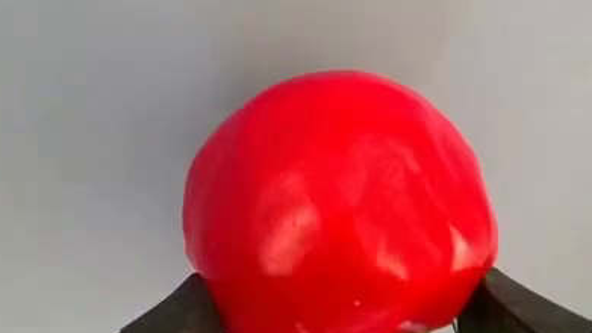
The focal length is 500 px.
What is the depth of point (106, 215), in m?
0.136
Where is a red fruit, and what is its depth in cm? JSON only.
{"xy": [336, 223], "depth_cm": 8.1}
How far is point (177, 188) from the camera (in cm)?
13.7
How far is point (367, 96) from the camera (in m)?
0.090
